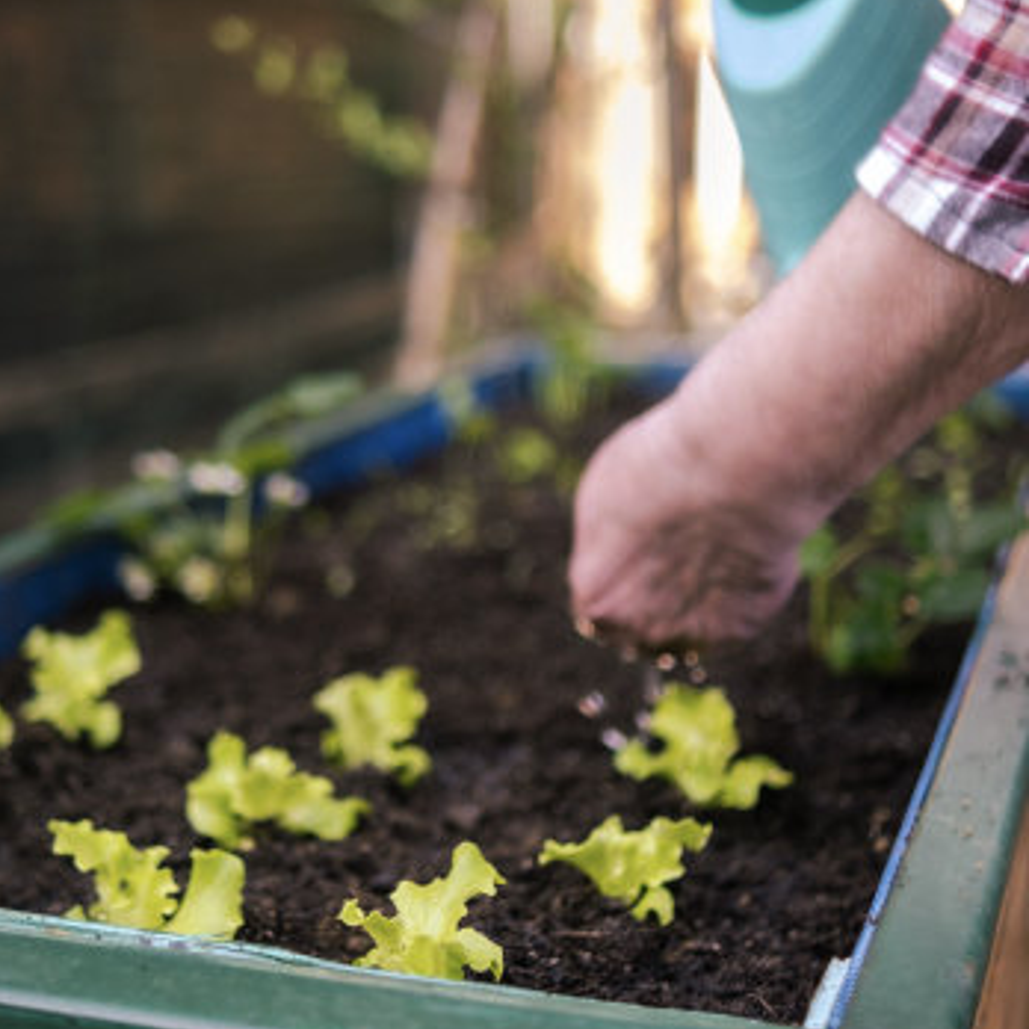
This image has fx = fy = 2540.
[request] Distance, the green leaf lettuce plant at <152, 885> to the watering can at <814, 48> (metres)? No need to be exact. Just the number.
[reply] 0.5
[request] What's the range from the camera to the watering can at <814, 48> (metres)? No need to be exact. Just the number.
[reply] 1.3
[request] Please, the length of the green leaf lettuce plant at <152, 885> (metres)? No need to be exact. Just the number.
[reply] 0.1
[request] How far from the camera would you say the green leaf lettuce plant at <152, 885> is (metres)? No need to be exact. Just the number.
[reply] 1.2
